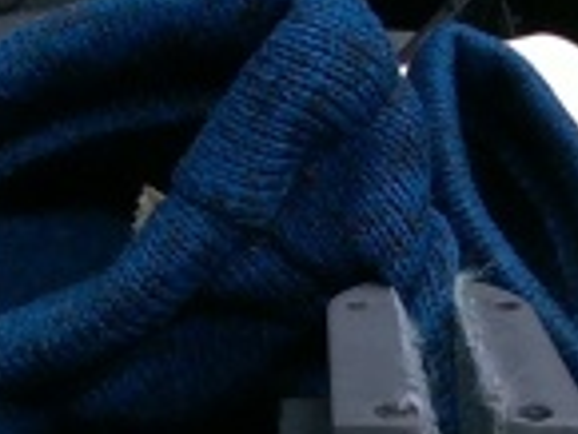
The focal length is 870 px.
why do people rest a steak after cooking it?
resting helps the meat hold on to its juices when you cut it.
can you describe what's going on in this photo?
a close-up shows a bunched-up blue knit, with folds and a seam running through it. two grey gripper fingers with fuzzy inner edges are positioned around part of the fabric. the area behind it is mostly dark, with a bright white patch in the upper right.
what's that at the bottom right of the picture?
grey gripper jaws
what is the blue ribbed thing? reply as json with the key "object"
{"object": "knitted fabric"}
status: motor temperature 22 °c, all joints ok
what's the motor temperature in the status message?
22 °c
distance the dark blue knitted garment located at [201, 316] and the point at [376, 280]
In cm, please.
approximately 2.3cm
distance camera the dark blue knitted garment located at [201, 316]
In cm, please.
approximately 11.2cm
